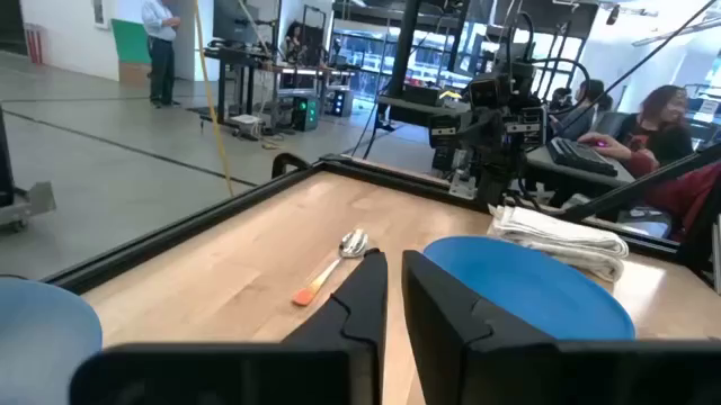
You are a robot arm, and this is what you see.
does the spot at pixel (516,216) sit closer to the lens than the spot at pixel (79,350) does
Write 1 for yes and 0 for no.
0
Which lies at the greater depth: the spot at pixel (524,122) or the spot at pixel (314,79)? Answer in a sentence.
Depth comparison of the spot at pixel (524,122) and the spot at pixel (314,79): the farther is the spot at pixel (314,79).
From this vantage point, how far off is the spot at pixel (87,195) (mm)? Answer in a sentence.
In camera coordinates, the spot at pixel (87,195) has a depth of 2271 mm.
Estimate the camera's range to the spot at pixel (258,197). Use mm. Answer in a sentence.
The range from the camera to the spot at pixel (258,197) is 600 mm.
